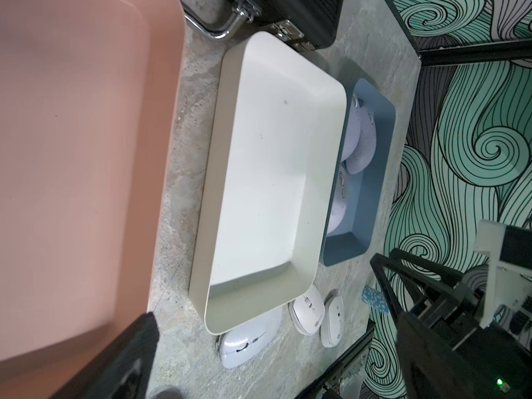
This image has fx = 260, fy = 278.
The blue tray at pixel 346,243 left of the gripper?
Nope.

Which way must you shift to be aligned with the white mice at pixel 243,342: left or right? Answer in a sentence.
The side of the gripper that the white mice at pixel 243,342 is on is the left.

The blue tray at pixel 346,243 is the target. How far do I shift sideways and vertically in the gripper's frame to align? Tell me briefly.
Move 133 mm to the right and 243 mm down.

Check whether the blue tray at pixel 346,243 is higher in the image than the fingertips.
Yep.

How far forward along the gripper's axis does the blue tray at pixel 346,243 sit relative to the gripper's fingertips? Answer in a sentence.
The blue tray at pixel 346,243 lies ahead of the gripper tips, along the gripper axis, by 322 mm.

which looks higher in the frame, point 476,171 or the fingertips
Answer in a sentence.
Point 476,171 is higher in the frame.

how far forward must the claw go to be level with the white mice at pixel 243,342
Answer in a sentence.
Along the gripper's pointing direction, the white mice at pixel 243,342 lies ahead of the fingertips by 130 mm.

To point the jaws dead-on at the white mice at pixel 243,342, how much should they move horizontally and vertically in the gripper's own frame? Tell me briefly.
It's 39 mm to the left and 219 mm down.

